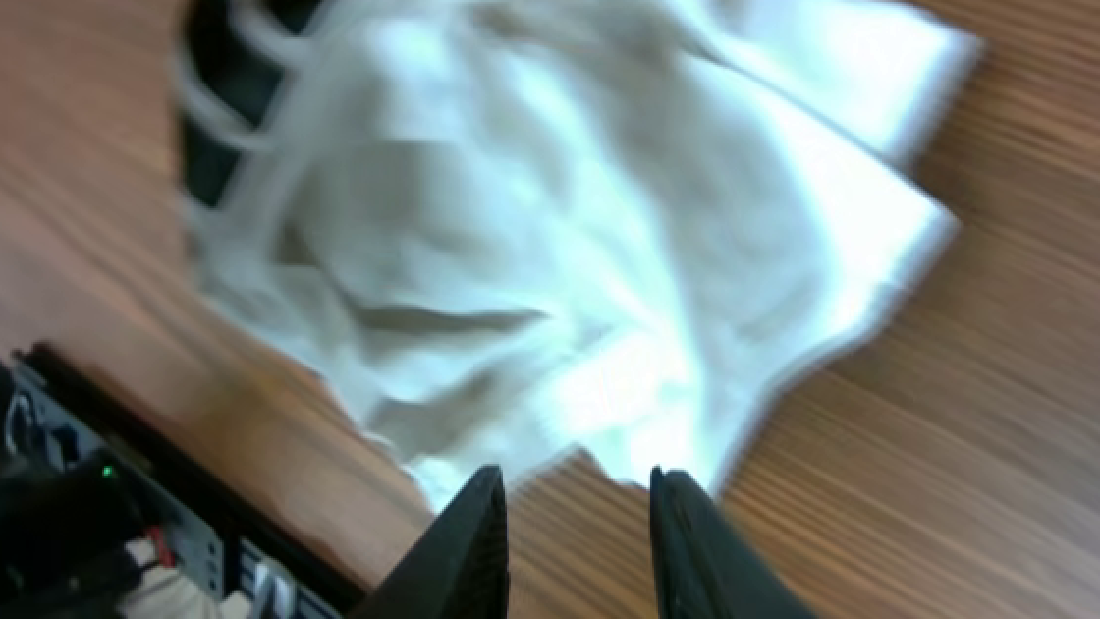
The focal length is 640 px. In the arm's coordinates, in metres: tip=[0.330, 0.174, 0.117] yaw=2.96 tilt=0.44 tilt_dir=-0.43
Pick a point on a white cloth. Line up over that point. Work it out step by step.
White cloth: pixel (574, 219)
Where the gripper would land: (745, 280)
Gap right in the image ≈ -0.050 m
Gap up in the image ≈ 0.016 m
Image right, in the arm's axes = (cos(yaw), sin(yaw)) = (cos(2.96), sin(2.96)) = (-0.984, 0.181)
Image up, in the arm's axes = (-sin(yaw), cos(yaw)) = (-0.181, -0.984)
Move = gap right × image right + gap up × image up = -0.050 × (-0.984, 0.181) + 0.016 × (-0.181, -0.984) = (0.046, -0.025) m
New position = tip + move = (0.330, 0.174) + (0.046, -0.025) = (0.376, 0.149) m
Length of the move = √(0.046² + (-0.025)²) = 0.052 m
Lined up already (within 0.02 m)? 0.052 ≥ 0.02, so no
